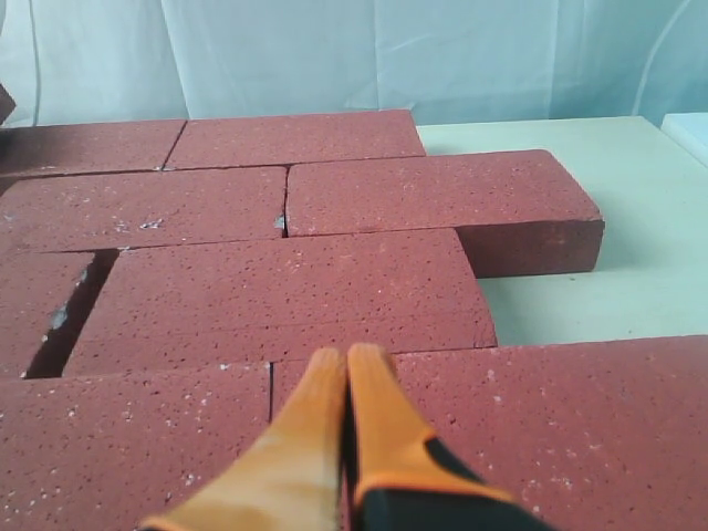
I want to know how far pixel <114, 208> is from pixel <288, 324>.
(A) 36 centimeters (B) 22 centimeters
B
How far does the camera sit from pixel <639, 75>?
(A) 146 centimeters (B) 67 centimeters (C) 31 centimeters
B
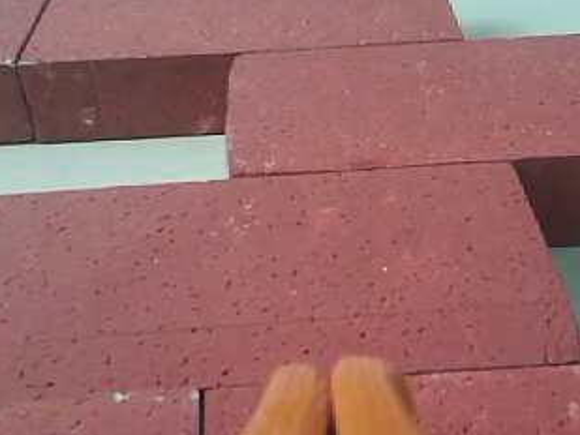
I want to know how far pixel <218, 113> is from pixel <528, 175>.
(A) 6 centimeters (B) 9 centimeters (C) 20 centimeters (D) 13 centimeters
C
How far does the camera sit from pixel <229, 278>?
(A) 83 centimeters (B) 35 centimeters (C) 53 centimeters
B
